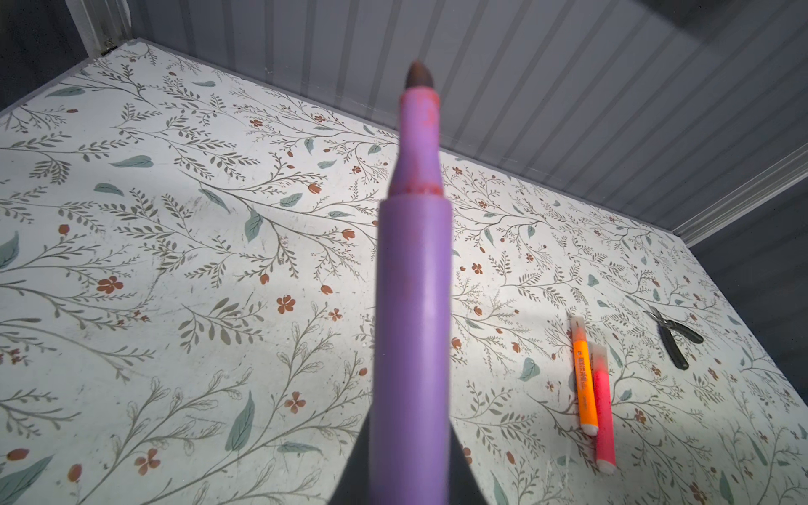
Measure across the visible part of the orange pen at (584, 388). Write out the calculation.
True span ≈ 13.1 cm
Opposite edges: (575, 316), (590, 435)
Span in pixels = √((590 − 575)² + (435 − 316)²) = 120 px
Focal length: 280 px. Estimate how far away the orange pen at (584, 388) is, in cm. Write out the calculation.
Depth = focal length × true span ÷ span in pixels = 280 × 13.1 ÷ 120 = 30.6 cm
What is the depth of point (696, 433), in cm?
34.6
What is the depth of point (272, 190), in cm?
32.7
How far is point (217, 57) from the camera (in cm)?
45.1
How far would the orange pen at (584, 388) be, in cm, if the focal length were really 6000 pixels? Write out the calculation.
Depth = focal length × true span ÷ span in pixels = 6000 × 13.1 ÷ 120 = 655.0 cm
